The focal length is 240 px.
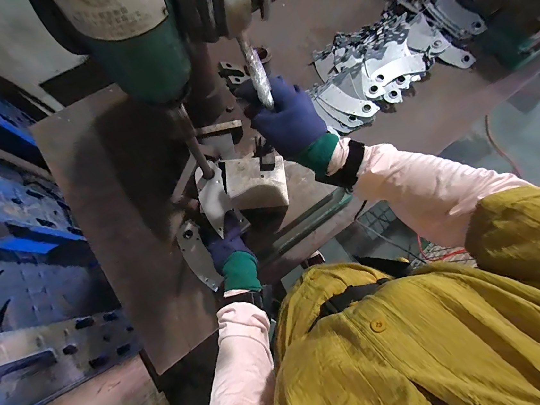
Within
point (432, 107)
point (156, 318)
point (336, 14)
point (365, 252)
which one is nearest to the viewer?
point (156, 318)

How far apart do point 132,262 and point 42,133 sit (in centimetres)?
46.5

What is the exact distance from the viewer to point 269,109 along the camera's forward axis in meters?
0.32

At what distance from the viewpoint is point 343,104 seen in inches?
29.11

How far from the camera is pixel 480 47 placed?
89.1cm

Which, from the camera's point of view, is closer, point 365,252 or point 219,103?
point 219,103

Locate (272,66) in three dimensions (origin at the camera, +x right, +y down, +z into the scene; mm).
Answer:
(8, -425, 757)

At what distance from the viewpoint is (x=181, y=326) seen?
0.56 m

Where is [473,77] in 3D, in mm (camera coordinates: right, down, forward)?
(660, -408, 786)

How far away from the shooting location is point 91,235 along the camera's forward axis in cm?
60.2

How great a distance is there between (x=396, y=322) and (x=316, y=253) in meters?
1.12

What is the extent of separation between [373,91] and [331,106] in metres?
0.13

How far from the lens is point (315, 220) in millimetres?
609

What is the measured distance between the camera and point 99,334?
0.66 metres

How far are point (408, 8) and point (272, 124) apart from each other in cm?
87.7

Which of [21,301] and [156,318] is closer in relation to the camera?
[156,318]

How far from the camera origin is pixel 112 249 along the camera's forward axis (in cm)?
59.9

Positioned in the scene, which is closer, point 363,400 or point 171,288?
point 363,400

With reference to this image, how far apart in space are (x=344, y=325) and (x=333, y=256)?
112.3 cm

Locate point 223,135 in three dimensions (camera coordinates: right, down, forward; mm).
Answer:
(-116, -167, 599)

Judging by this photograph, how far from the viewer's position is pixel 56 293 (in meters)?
0.76

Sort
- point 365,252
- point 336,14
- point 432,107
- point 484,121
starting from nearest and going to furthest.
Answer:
point 432,107, point 336,14, point 365,252, point 484,121

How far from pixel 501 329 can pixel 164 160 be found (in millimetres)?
742
